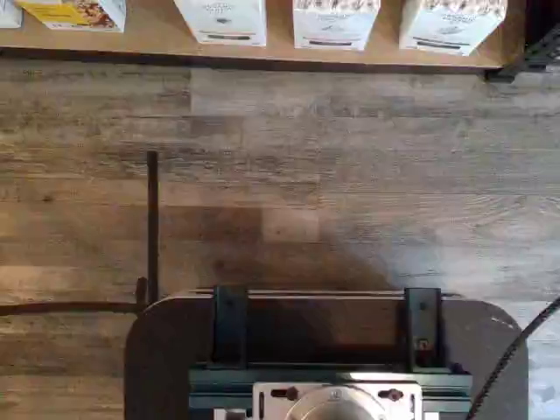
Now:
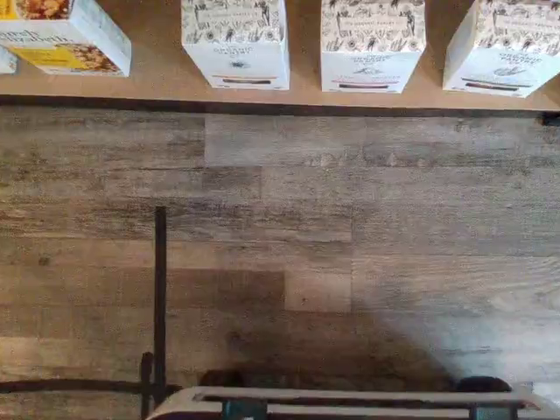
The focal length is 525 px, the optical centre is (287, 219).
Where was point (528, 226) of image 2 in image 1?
[470, 168]
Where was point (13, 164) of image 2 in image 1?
[17, 112]
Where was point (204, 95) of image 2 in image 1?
[191, 50]
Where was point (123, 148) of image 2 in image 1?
[118, 98]
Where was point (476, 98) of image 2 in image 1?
[427, 56]
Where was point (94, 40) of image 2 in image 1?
out of view
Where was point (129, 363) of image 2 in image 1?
[126, 287]
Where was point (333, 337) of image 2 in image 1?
[304, 263]
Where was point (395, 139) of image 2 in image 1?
[358, 93]
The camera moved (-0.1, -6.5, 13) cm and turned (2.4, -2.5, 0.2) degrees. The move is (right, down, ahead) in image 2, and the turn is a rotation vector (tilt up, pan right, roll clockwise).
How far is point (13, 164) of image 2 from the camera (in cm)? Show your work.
In image 1: (17, 112)
Lens distortion: small
Corrected for the turn = (17, 112) rotated by (-2.4, 2.5, -0.2) degrees = (47, 138)
Shift in x = 47 − 13 = 34 px
Pixels from centre = 47 − 287 = -240 px
Depth = (focal length × move right − pixels from centre × move ahead) / shift = (525 × (-0.1) − (-240) × 13) / 34 = (-52.5 − (-3120)) / 34 = 3067.5 / 34 = 90.2 cm
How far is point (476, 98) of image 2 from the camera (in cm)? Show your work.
In image 1: (427, 56)
Lens distortion: small
Corrected for the turn = (427, 56) rotated by (-2.4, 2.5, -0.2) degrees = (449, 77)
Shift in x = 449 − 476 = -27 px
Pixels from centre = 449 − 287 = 162 px
Depth = (focal length × move right − pixels from centre × move ahead) / shift = (525 × (-0.1) − 162 × 13) / (-27) = (-52.5 − 2106) / (-27) = -2158.5 / (-27) = 79.9 cm
